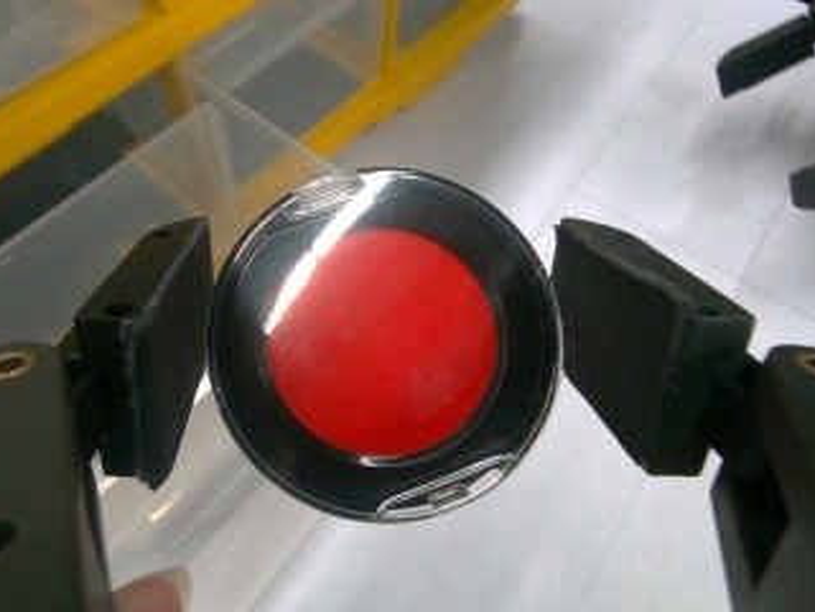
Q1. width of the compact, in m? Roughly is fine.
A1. 0.06

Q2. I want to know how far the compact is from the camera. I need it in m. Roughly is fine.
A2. 0.09

